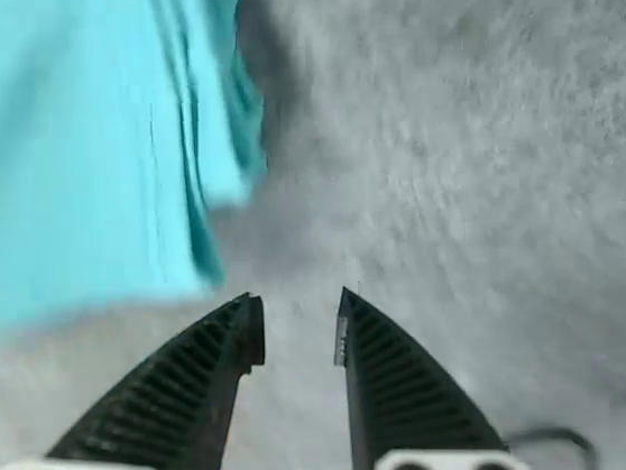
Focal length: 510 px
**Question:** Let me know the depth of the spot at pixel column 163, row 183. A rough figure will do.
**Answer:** 19 cm

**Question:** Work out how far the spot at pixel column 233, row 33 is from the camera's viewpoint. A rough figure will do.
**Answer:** 17 cm

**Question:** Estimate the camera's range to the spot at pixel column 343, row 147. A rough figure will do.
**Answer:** 18 cm

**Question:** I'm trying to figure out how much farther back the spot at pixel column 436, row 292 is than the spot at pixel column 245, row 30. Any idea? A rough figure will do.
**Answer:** 3 cm

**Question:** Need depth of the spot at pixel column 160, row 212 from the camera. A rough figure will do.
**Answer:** 20 cm

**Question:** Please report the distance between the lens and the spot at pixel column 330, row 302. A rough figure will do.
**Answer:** 21 cm

